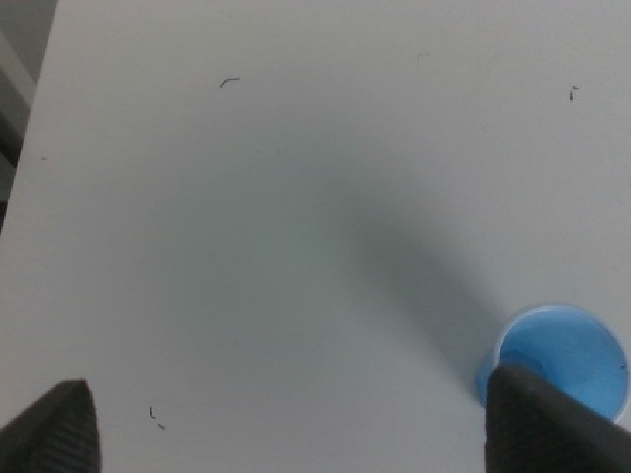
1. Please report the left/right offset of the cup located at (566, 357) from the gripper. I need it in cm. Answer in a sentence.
The left/right gap between the gripper fingers and the cup located at (566, 357) measures 15.9 cm to the right.
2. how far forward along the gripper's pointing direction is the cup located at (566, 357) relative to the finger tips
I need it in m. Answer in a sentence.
Counting only the direction the gripper points, the cup located at (566, 357) is ahead of the jaw tips by 0.212 m.
